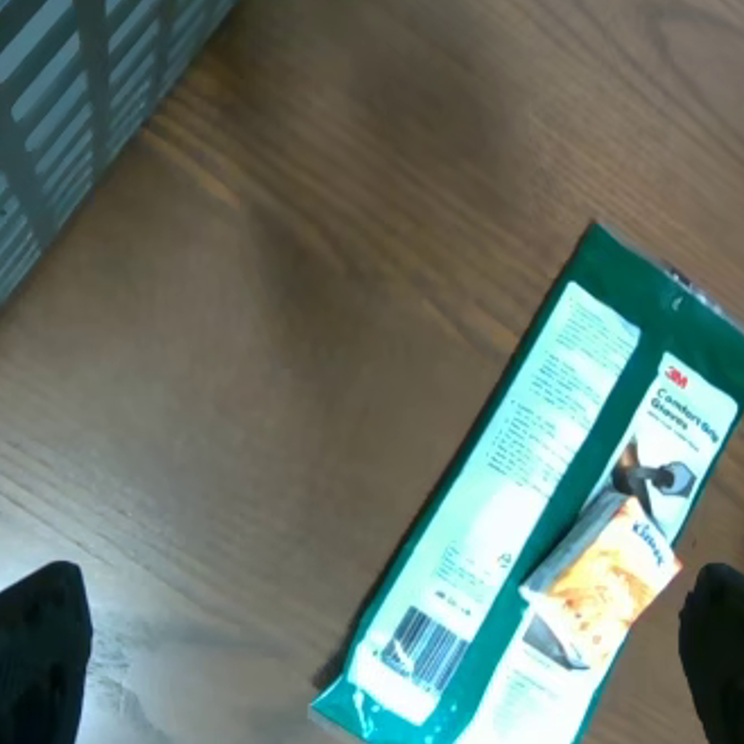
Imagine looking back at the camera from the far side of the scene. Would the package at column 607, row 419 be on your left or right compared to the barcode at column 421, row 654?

Left.

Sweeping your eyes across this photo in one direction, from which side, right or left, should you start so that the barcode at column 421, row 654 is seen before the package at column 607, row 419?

Left.

